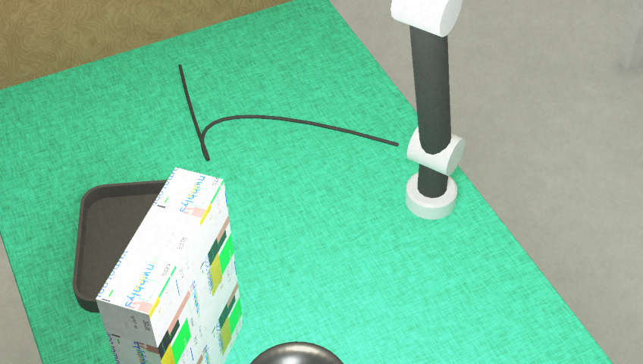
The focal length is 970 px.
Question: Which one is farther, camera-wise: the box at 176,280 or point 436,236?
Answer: point 436,236

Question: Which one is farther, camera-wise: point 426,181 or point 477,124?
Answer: point 477,124

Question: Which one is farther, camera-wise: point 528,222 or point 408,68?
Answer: point 408,68

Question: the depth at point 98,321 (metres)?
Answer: 1.37

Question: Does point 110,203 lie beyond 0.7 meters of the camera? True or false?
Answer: true

